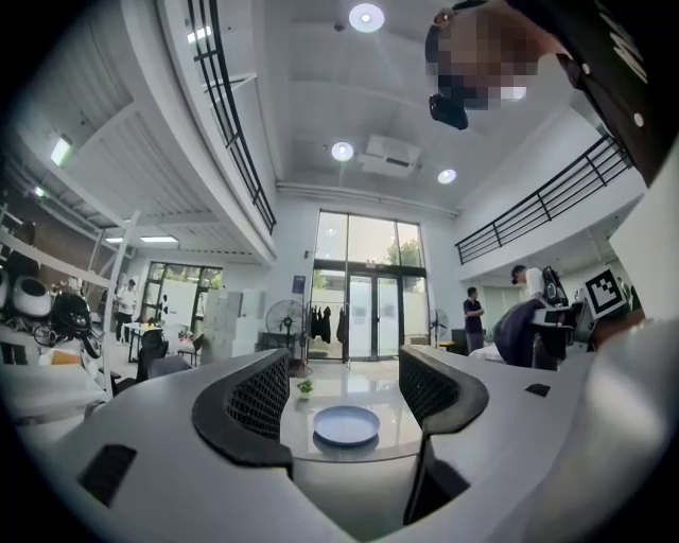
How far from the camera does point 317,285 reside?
433.7 centimetres

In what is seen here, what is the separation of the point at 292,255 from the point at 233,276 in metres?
1.690

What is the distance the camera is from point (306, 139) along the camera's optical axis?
3.828 meters

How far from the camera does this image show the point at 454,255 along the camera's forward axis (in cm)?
510.1

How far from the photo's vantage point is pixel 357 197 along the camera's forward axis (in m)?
4.791

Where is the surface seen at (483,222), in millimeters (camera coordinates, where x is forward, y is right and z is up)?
(4036, 4378, 1480)

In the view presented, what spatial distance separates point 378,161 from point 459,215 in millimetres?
3785

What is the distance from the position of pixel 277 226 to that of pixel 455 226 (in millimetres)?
6359

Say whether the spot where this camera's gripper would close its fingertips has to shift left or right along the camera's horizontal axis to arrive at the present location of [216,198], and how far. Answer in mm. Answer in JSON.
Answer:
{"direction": "left", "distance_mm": 1544}

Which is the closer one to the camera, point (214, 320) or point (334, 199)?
point (214, 320)

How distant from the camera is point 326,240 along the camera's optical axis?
188.40 inches

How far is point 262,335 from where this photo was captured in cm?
323.4

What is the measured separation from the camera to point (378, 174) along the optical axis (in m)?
4.927

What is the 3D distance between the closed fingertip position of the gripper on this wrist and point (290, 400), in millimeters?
846

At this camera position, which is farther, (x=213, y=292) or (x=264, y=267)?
(x=264, y=267)

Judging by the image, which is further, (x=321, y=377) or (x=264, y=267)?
(x=264, y=267)

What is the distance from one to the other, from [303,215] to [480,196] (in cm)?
589.4

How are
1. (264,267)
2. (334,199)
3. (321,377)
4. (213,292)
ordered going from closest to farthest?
(321,377) < (213,292) < (264,267) < (334,199)

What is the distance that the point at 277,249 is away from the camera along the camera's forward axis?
4156 millimetres

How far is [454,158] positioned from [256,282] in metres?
7.009

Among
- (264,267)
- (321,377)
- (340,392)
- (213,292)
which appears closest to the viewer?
(340,392)

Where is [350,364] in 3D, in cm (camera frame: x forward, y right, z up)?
(362.6, 12.3, -240.1)

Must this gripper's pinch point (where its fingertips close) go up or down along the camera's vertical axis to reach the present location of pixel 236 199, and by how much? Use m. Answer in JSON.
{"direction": "up", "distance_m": 1.043}

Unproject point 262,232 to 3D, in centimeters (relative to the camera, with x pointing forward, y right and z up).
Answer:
(287.5, -162.9, 70.3)

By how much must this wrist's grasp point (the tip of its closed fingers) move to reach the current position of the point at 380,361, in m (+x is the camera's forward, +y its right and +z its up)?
(3.827, 0.936, -2.482)

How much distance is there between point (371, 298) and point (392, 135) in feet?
15.747

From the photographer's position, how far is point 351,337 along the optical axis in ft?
13.301
